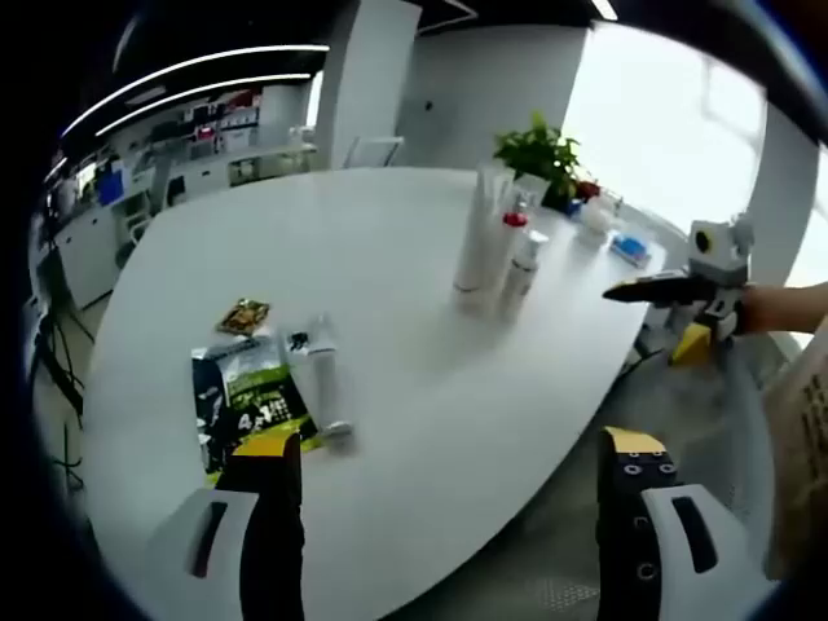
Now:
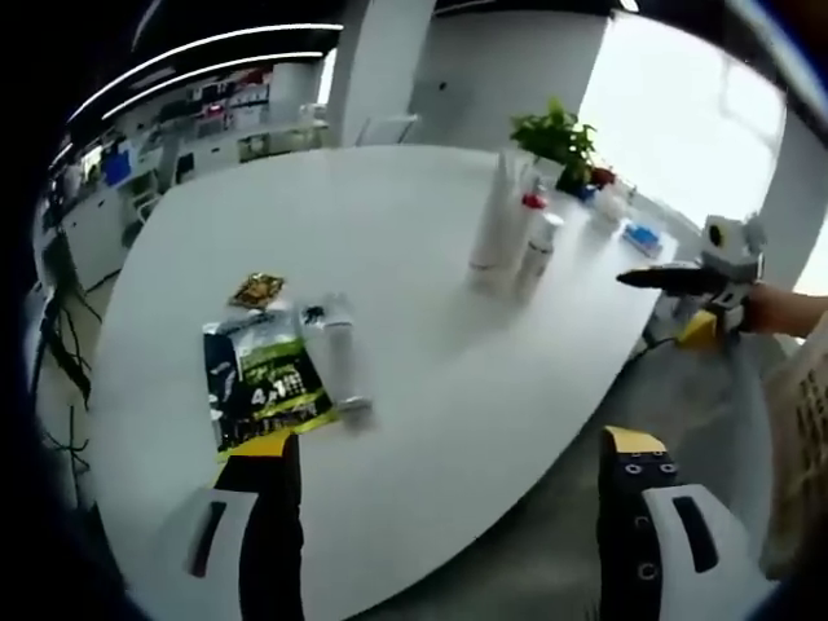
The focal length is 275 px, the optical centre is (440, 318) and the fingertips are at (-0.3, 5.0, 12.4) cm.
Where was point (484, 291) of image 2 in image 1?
[469, 313]
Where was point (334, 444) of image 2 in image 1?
[320, 469]
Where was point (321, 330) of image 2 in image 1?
[305, 356]
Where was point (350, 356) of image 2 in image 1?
[335, 381]
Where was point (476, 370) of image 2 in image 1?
[462, 392]
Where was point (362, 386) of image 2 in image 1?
[347, 410]
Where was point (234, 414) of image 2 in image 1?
[222, 438]
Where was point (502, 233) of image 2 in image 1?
[485, 253]
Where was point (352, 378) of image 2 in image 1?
[337, 403]
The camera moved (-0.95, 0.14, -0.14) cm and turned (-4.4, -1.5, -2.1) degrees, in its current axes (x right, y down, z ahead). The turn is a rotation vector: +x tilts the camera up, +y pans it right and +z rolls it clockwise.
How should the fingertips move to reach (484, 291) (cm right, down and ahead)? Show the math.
Same point in image 1: (469, 313)
Lens distortion: small
Without the rotation = (469, 313) rotated by (4.4, 1.5, 2.1) degrees = (477, 293)
Parallax in x = 477 − 484 = -7 px, too small to triangulate
Estimated depth ≈ 36.8 cm
Right of the camera = (x − centre x) × depth ÷ focal length = (484 − 440) × 36.8 ÷ 275 = 5.9 cm
Down from the camera = (y − centre y) × depth ÷ focal length = (291 − 318) × 36.8 ÷ 275 = -3.6 cm
Offset = (right, down, depth) − fingertips = (5.9, -3.6, 36.8) − (-0.3, 5.0, 12.4) = (6.2, -8.6, 24.4) cm
Between the fingers? no
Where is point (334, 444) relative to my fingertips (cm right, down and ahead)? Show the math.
Same point in image 1: (320, 469)
Lens distortion: too large to triangulate
Estimated depth ≈ 19.0 cm
Right of the camera ≈ -8.5 cm
Down from the camera ≈ 10.0 cm
Offset = (right, down, depth) − fingertips = (-8.5, 10.0, 19.0) − (-0.3, 5.0, 12.4) = (-8.2, 5.0, 6.6) cm
Between the fingers? no
